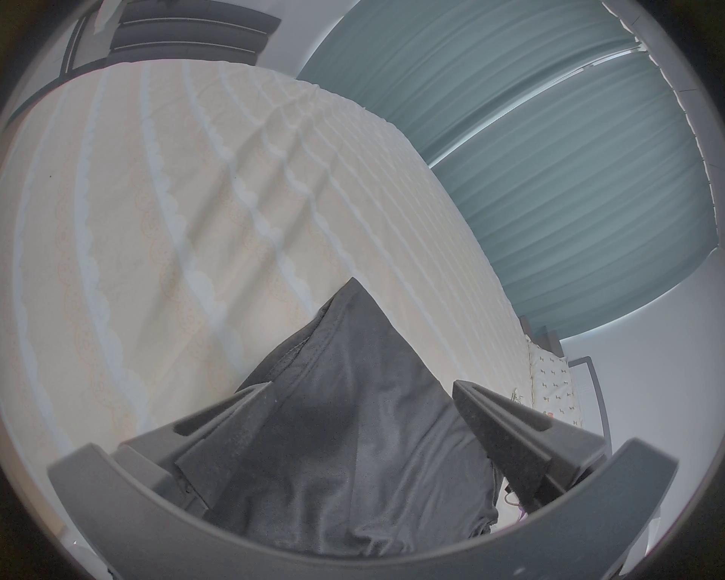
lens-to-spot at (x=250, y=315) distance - 135 millimeters.
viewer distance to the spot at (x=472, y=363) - 362 millimeters.
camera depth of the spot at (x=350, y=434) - 143 millimeters.
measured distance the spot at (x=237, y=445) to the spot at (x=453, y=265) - 542 millimeters.
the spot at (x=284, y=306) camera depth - 158 millimeters.
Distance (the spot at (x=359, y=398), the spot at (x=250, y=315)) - 117 millimeters.
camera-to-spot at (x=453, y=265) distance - 493 millimeters.
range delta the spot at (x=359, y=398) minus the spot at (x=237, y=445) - 106 millimeters.
